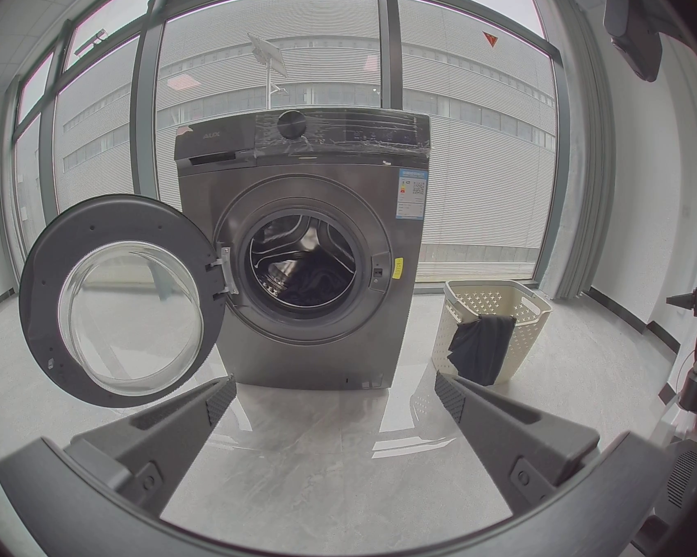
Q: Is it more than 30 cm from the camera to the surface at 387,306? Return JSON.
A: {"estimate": true}
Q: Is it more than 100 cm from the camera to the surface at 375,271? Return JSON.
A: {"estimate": false}
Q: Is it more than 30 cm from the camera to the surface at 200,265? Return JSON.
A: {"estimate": true}
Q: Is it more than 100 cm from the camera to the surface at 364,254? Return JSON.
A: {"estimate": false}
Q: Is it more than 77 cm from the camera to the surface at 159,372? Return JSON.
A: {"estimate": false}
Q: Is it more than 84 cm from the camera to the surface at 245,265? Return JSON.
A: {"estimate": false}
